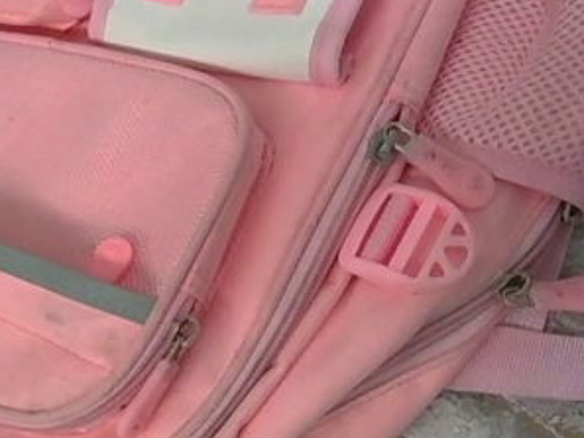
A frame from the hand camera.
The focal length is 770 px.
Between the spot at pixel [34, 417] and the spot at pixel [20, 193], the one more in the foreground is the spot at pixel [34, 417].
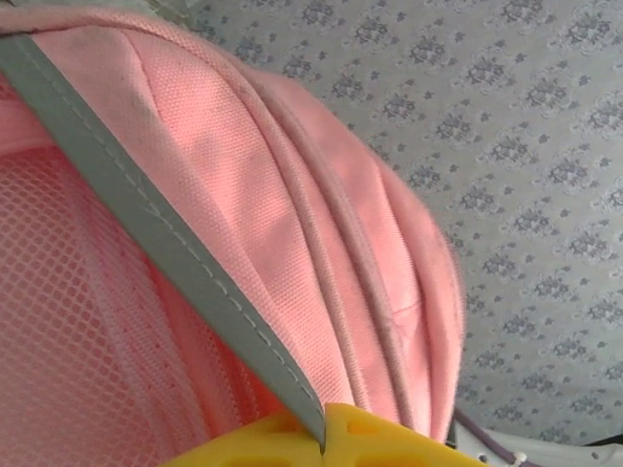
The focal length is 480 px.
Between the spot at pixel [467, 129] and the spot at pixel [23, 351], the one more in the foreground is the spot at pixel [23, 351].
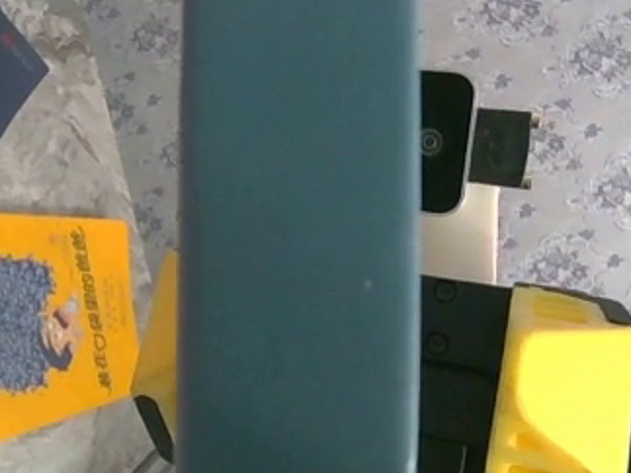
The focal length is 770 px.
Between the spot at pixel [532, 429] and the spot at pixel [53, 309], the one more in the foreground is the spot at pixel [532, 429].
